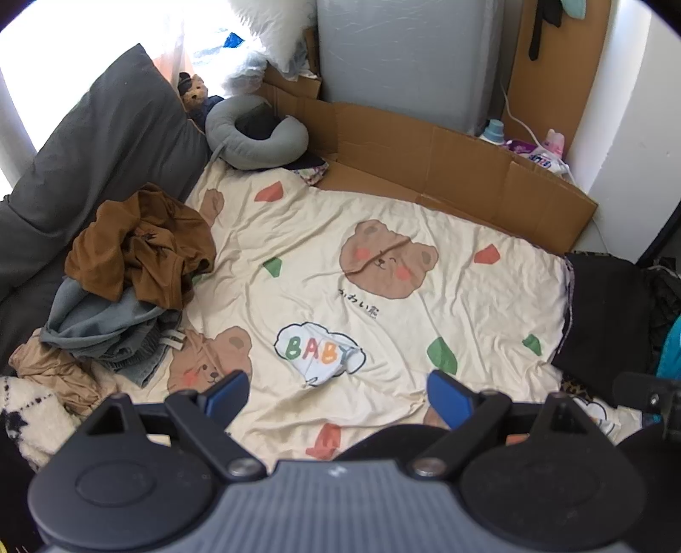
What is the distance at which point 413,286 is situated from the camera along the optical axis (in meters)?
0.69

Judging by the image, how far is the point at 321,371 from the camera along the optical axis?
1.906 ft

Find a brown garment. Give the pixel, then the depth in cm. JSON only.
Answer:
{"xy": [141, 247], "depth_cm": 59.5}

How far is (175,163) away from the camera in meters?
0.71

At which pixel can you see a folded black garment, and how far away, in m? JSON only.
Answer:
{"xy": [609, 319], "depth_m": 0.523}

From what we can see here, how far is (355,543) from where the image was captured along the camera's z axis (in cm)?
4.0

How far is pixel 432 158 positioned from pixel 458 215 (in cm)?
17.9

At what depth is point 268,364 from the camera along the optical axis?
59.8 cm

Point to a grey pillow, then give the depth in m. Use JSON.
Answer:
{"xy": [107, 141], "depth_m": 0.528}

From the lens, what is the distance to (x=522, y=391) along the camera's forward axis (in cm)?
54.3

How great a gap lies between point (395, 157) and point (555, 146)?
0.50 meters

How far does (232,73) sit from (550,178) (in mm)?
930

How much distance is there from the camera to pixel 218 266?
28.33 inches

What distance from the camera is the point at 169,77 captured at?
0.63m

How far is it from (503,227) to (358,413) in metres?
0.66

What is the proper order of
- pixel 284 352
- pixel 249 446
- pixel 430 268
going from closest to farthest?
pixel 249 446, pixel 284 352, pixel 430 268

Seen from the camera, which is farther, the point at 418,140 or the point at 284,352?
the point at 418,140

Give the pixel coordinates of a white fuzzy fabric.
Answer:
(30,421)

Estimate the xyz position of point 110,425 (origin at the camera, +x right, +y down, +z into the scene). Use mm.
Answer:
(-74, 39, 76)

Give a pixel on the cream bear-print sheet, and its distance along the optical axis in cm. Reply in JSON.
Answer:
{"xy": [383, 340], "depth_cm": 62.1}

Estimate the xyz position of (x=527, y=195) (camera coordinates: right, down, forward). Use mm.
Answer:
(480, -277, 673)

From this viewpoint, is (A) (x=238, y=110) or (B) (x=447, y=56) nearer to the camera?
(B) (x=447, y=56)
